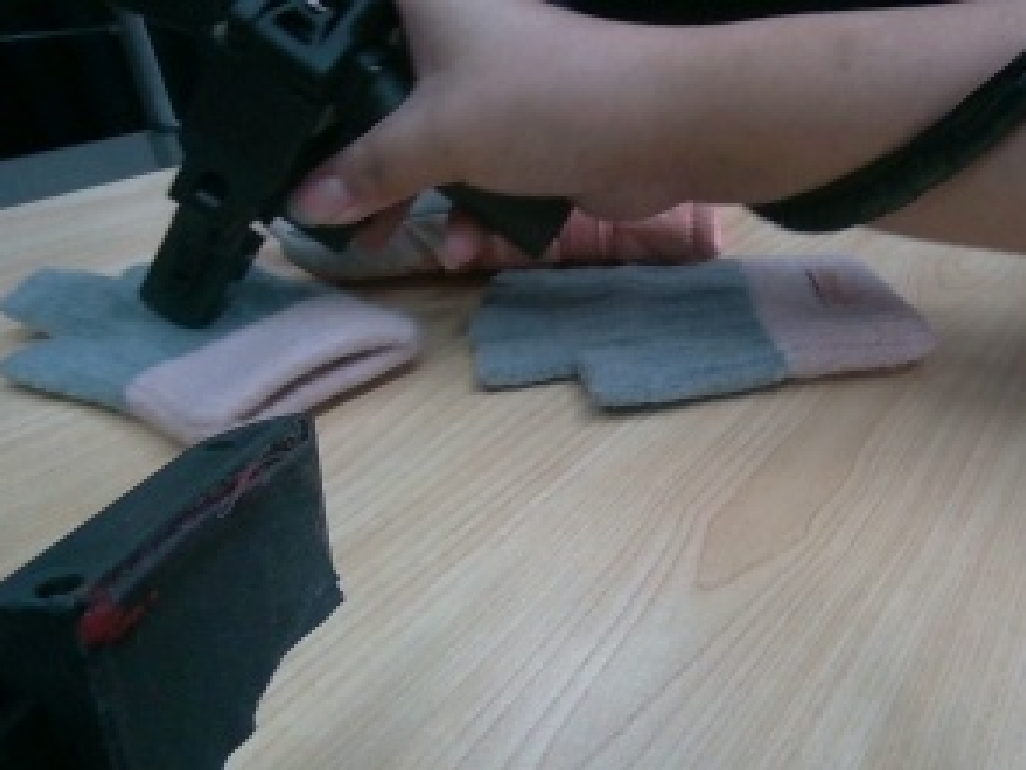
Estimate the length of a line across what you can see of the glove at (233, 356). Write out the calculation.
Real size ≈ 14.0 cm
Edges: (16, 350), (408, 362)
Size in the image = √((408 - 16)² + (362 - 350)²) = 392 px
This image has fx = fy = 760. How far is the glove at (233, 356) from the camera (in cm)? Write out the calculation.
Distance = focal length · real size / size in the image = 760 · 14.0 / 392 = 27.1 cm
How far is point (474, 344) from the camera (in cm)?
26.9
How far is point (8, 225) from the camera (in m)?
0.403
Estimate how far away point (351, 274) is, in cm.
33.0
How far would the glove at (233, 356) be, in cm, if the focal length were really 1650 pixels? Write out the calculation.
Distance = focal length · real size / size in the image = 1650 · 14.0 / 392 = 58.9 cm
